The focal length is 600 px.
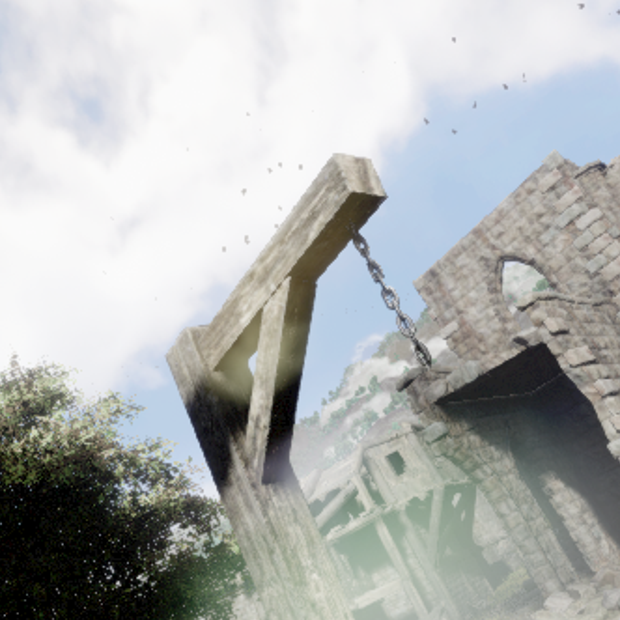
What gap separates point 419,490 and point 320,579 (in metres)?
23.0

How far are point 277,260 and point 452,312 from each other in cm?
1915

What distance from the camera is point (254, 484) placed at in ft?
8.92

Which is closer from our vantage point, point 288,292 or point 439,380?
point 288,292

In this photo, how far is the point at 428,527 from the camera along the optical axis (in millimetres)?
25534

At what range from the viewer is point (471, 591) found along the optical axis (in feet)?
80.0

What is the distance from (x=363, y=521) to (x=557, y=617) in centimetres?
1288

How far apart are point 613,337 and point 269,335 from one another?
625 inches

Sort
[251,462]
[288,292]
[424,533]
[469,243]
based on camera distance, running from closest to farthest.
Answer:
1. [288,292]
2. [251,462]
3. [469,243]
4. [424,533]

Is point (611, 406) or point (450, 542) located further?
point (450, 542)

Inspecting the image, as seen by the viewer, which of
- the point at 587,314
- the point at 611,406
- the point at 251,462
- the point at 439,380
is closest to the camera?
the point at 251,462

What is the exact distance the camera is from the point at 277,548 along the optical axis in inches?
101

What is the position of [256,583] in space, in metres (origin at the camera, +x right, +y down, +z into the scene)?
(-0.25, 1.31, 2.67)

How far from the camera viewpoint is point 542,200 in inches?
759

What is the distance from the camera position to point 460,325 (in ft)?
68.4

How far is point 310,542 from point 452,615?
903 inches

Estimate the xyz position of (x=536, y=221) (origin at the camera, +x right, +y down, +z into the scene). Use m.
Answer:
(6.91, -2.55, 19.33)

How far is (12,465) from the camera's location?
8.63 meters

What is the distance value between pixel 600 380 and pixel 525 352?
181 cm

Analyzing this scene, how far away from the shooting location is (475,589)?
2496 cm

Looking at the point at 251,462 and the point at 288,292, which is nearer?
the point at 288,292

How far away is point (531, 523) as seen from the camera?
14224 millimetres

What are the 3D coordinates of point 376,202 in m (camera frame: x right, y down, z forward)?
(0.25, -0.39, 2.40)
